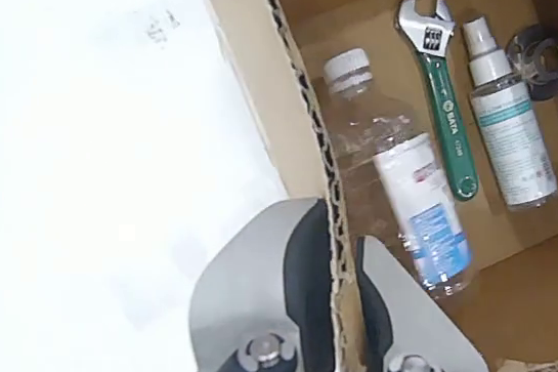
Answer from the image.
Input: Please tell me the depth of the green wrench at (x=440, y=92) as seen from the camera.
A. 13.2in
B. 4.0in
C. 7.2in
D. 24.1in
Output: A
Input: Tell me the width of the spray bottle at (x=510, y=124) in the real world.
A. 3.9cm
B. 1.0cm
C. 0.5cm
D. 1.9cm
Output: A
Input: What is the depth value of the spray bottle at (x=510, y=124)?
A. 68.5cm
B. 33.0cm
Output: B
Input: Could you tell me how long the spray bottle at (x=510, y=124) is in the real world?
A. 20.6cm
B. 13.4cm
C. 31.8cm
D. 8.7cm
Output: B
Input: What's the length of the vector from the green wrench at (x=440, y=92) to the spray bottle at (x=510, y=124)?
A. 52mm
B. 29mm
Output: A
